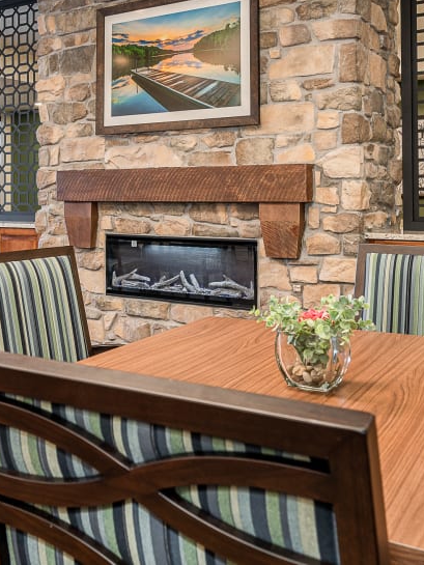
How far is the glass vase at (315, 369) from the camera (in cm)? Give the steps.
Edges: (276, 360), (350, 360)
Actual size: about 14.4 cm
Apparent size = 350 - 276 = 74 px
Focal length: about 670 px
Distance = focal length * actual size / apparent size = 670 * 14.4 / 74 = 130.4 cm
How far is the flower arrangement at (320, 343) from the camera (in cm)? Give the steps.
Edges: (256, 320), (370, 320)
Actual size: about 21.8 cm
Apparent size = 370 - 256 = 114 px
Distance = focal length * actual size / apparent size = 670 * 21.8 / 114 = 128.1 cm
